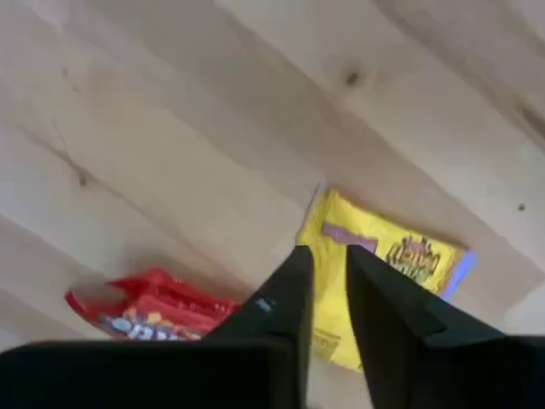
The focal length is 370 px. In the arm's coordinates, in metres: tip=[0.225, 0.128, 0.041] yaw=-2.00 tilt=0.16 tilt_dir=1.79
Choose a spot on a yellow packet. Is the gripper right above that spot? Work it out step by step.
Yellow packet: pixel (341, 225)
Spot straight below the gripper: (344, 193)
Gap right in the picture ≈ 0.000 m
Gap up in the picture ≈ -0.013 m
Picture right, in the arm's axes = (cos(yaw), sin(yaw)) = (cos(-2.00), sin(-2.00)) = (-0.416, -0.909)
Picture up, in the arm's axes = (-sin(yaw), cos(yaw)) = (0.909, -0.416)
Move = gap right · picture right + gap up · picture up = 0.000 · (-0.416, -0.909) + (-0.013) · (0.909, -0.416) = (-0.012, 0.005) m
Target = tip + move = (0.225, 0.128) + (-0.012, 0.005) = (0.213, 0.133) m
Length of the move = √((-0.012)² + 0.005²) = 0.013 m
Lined up (within 0.02 m)? 0.013 < 0.02, so yes
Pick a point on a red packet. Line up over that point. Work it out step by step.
Red packet: pixel (147, 307)
Spot straight below the gripper: (344, 193)
Gap right in the picture ≈ -0.083 m
Gap up in the picture ≈ -0.049 m
Picture right, in the arm's axes = (cos(yaw), sin(yaw)) = (cos(-2.00), sin(-2.00)) = (-0.416, -0.909)
Picture up, in the arm's axes = (-sin(yaw), cos(yaw)) = (0.909, -0.416)
Move = gap right · picture right + gap up · picture up = -0.083 · (-0.416, -0.909) + (-0.049) · (0.909, -0.416) = (-0.010, 0.096) m
Target = tip + move = (0.225, 0.128) + (-0.010, 0.096) = (0.215, 0.224) m
Length of the move = √((-0.010)² + 0.096²) = 0.097 m
Lined up before the move (within 0.02 m)? 0.097 ≥ 0.02, so no
